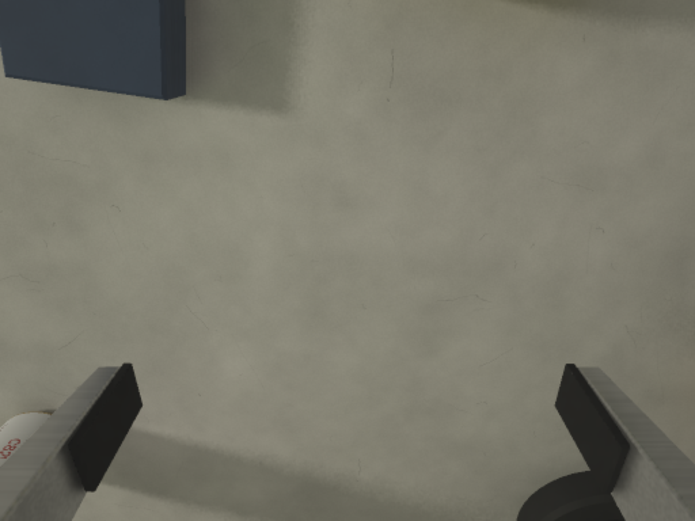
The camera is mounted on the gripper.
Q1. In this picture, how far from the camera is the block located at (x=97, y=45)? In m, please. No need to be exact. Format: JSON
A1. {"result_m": 0.16}

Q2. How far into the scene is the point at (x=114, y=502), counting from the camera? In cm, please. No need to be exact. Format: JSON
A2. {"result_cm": 30}

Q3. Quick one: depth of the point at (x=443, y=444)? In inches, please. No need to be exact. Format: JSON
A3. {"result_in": 11}

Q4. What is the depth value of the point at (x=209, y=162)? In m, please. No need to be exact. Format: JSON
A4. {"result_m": 0.21}

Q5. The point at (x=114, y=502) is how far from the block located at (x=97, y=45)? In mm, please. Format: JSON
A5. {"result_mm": 280}

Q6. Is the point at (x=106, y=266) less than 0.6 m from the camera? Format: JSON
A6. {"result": true}

